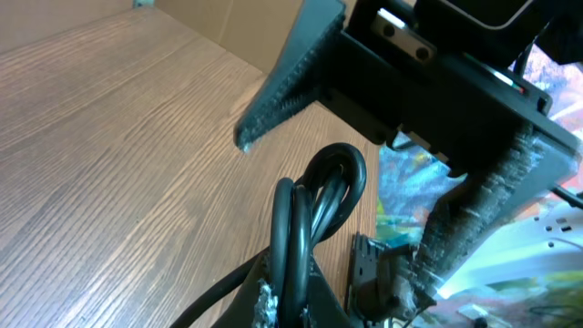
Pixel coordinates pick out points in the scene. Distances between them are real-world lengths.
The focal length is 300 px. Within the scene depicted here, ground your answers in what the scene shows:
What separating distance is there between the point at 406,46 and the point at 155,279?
423mm

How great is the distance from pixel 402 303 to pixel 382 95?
33.7 cm

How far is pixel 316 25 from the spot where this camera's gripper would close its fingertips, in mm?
100

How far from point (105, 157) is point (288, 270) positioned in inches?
20.20

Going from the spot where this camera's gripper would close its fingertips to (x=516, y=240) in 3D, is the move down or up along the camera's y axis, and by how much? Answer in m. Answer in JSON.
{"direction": "down", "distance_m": 0.059}

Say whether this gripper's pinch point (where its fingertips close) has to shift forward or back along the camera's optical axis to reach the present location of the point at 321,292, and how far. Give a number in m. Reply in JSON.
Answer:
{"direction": "back", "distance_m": 0.027}

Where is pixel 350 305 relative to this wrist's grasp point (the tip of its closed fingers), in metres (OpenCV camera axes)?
(0.099, 0.207, 0.406)

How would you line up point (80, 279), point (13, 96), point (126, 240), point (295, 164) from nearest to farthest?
point (80, 279) → point (126, 240) → point (13, 96) → point (295, 164)

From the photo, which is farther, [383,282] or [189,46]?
[189,46]

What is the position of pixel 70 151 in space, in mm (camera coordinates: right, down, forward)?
(-353, -20, 466)

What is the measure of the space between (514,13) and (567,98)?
87.3 cm

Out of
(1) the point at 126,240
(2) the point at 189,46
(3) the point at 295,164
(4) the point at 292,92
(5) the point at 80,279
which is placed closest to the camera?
(4) the point at 292,92

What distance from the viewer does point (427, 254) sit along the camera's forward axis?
0.115m

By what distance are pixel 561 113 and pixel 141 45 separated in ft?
3.498

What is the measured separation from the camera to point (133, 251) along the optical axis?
16.45 inches

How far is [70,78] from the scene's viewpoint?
0.552 metres

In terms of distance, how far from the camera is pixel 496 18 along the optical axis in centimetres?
11.1

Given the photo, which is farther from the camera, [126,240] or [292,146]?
[292,146]

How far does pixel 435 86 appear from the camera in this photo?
0.448 ft

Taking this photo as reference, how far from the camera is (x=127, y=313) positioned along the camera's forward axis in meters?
0.369

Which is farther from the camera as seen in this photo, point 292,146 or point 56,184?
point 292,146

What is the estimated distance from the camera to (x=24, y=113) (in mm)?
470

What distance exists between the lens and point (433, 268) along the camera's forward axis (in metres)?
0.111

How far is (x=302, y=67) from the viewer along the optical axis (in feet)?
0.410

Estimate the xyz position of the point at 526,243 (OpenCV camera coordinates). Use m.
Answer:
(0.279, 0.095, 0.349)

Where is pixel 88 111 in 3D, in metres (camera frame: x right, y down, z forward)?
(-0.366, -0.095, 0.527)

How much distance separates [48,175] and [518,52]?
0.549 m
